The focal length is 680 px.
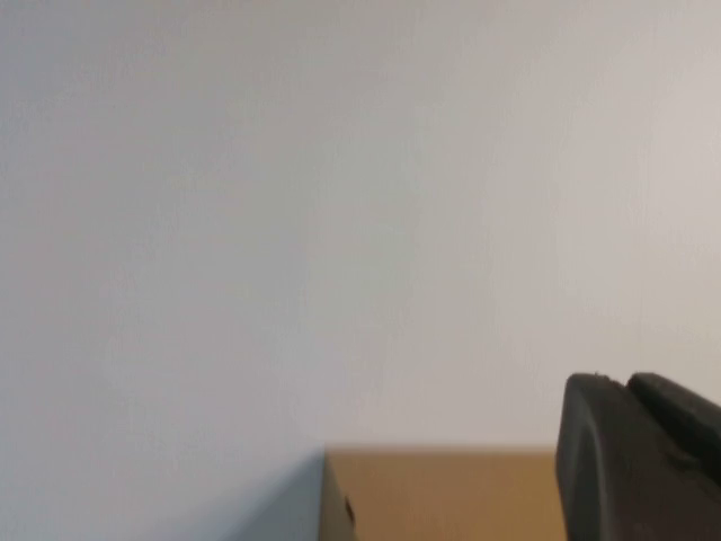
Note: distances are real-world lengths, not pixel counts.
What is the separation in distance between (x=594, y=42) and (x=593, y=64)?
15mm

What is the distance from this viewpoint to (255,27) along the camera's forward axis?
0.431 meters

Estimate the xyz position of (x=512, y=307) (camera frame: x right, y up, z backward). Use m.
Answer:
(0.106, -0.021, -0.487)

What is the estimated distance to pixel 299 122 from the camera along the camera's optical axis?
0.441 meters

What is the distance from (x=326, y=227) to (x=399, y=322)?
0.272 ft

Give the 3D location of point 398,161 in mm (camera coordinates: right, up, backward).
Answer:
(24, 77, -458)

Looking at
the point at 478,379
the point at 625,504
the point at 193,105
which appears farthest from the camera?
the point at 478,379

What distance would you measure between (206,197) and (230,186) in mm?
16

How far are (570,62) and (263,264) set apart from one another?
0.256 metres

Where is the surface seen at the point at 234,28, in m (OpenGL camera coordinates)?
(-0.079, 0.154, -0.428)

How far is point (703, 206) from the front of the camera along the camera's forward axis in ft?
1.694

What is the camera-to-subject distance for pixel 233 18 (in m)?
0.427

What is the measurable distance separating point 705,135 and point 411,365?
0.913 ft

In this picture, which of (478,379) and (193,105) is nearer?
(193,105)

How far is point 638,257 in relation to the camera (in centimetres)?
50.8

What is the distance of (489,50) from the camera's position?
0.467 metres

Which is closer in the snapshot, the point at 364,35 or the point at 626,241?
the point at 364,35

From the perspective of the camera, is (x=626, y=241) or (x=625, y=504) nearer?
(x=625, y=504)

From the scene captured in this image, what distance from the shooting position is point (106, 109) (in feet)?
1.364

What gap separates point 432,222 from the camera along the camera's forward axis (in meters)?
0.467

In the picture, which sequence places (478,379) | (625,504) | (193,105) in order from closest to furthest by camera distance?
1. (625,504)
2. (193,105)
3. (478,379)

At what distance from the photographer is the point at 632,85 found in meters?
0.495

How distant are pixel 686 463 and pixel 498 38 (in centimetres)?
42.7
